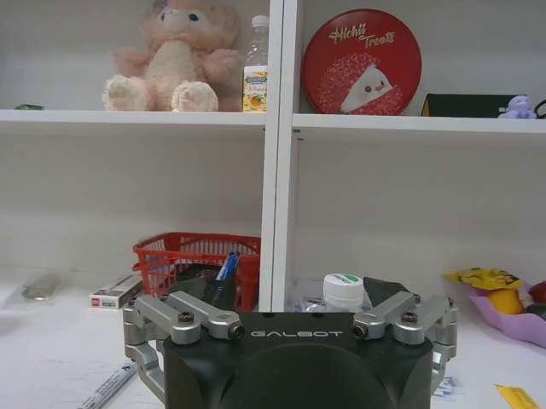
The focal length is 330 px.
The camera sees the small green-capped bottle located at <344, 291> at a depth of 26 centimeters.
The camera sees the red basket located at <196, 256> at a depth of 57 centimeters.
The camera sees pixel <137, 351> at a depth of 16 centimeters.
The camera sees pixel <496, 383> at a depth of 43 centimeters.
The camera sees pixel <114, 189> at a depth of 78 centimeters.
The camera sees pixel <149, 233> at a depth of 78 centimeters.
